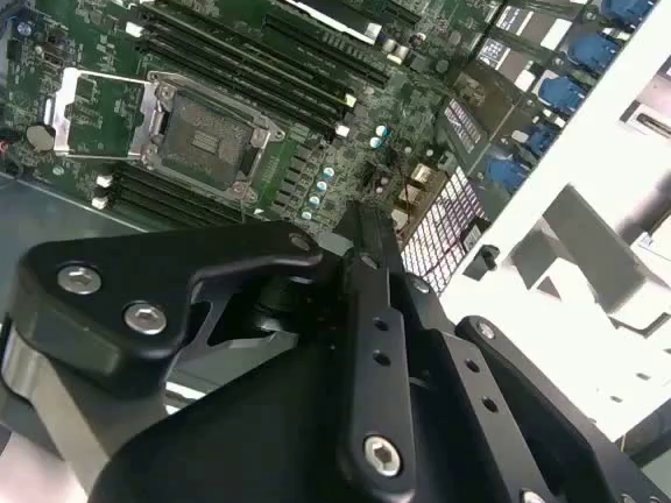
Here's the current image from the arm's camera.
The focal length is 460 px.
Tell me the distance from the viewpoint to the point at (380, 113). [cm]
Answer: ~33.0 cm
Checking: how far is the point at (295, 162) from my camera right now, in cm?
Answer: ~34.6 cm
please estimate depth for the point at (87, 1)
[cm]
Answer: ~29.8 cm
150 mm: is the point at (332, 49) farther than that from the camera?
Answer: yes
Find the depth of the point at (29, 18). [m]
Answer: ~0.304 m
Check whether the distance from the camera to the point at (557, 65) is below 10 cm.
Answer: no
